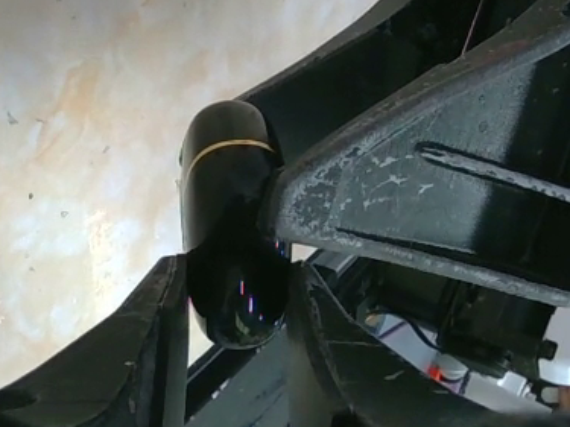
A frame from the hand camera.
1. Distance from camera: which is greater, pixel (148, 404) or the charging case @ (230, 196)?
The charging case @ (230, 196)
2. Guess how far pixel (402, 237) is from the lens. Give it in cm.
14.4 cm
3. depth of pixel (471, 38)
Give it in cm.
19.6 cm
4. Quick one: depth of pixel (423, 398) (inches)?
3.0 in
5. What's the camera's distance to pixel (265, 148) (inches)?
5.4 in
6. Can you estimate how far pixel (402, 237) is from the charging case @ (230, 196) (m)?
0.039 m
